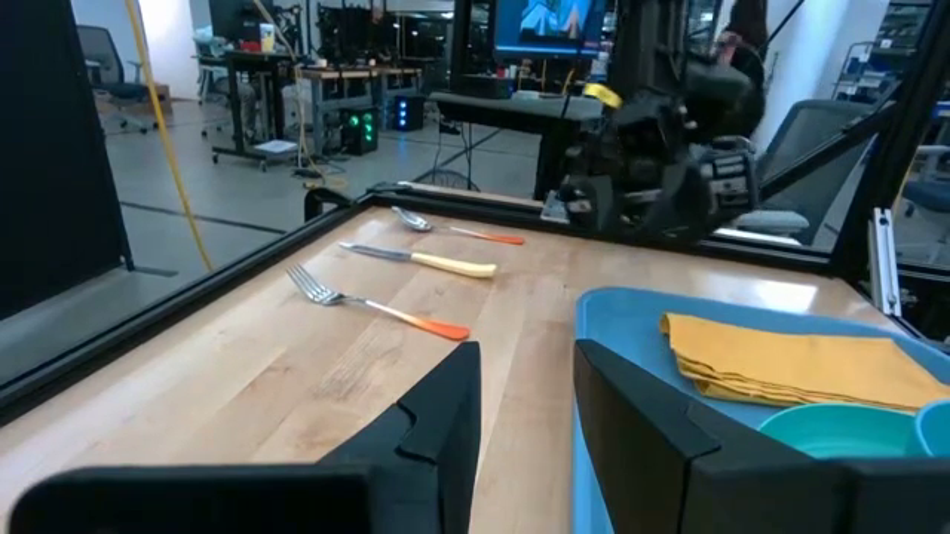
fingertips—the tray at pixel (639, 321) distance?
17.3 inches
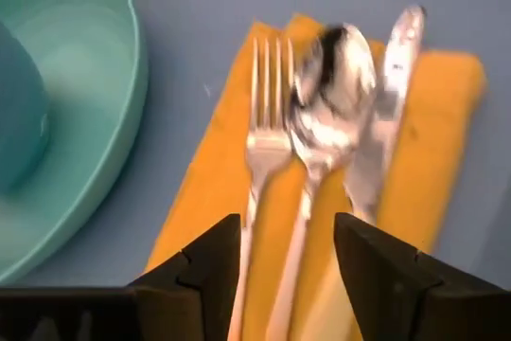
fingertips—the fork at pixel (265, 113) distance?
2.7 inches
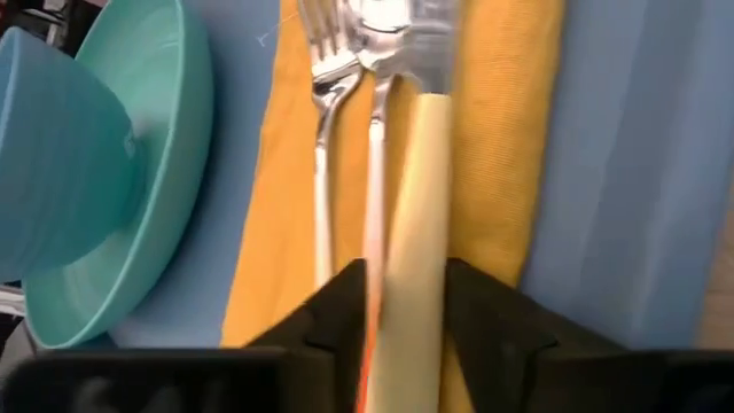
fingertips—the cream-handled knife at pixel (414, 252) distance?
0.8 inches
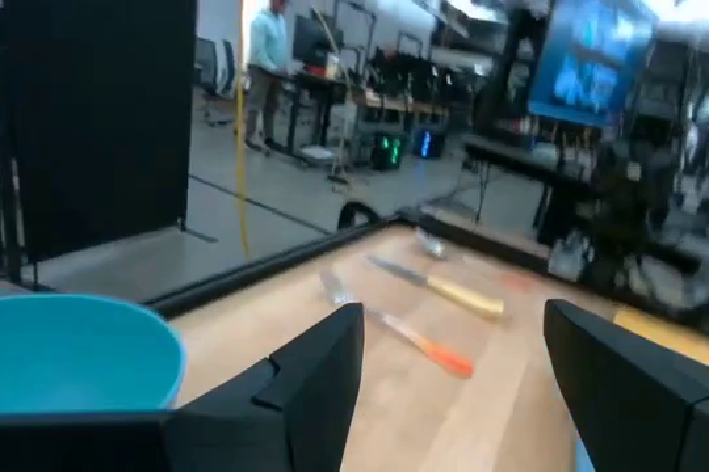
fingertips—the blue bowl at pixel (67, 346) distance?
11.2 inches
